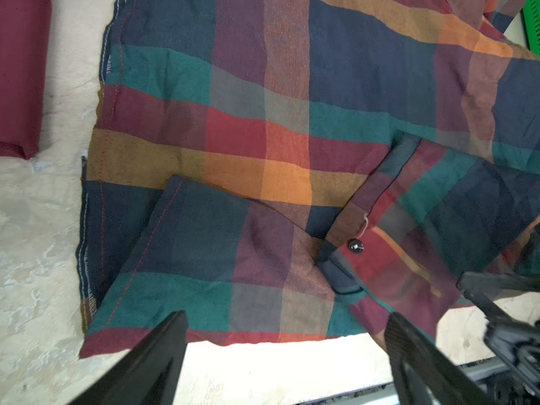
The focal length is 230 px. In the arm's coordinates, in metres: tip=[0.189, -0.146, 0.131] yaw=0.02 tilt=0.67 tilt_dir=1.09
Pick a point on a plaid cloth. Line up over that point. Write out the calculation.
Plaid cloth: at (301, 125)
Where the gripper would land: (237, 273)
Gap right in the picture ≈ 0.063 m
Gap up in the picture ≈ 0.132 m
Picture right, in the arm's axes = (cos(yaw), sin(yaw)) = (cos(0.02), sin(0.02)) = (1.000, 0.020)
Picture up, in the arm's axes = (-sin(yaw), cos(yaw)) = (-0.020, 1.000)
Move = gap right × picture right + gap up × picture up = 0.063 × (1.000, 0.020) + 0.132 × (-0.020, 1.000) = (0.060, 0.133) m
Goal = tip + move = (0.189, -0.146) + (0.060, 0.133) = (0.249, -0.013) m
Distance to move = √(0.060² + 0.133²) = 0.146 m
Lined up already (within 0.02 m)? 0.146 ≥ 0.02, so no
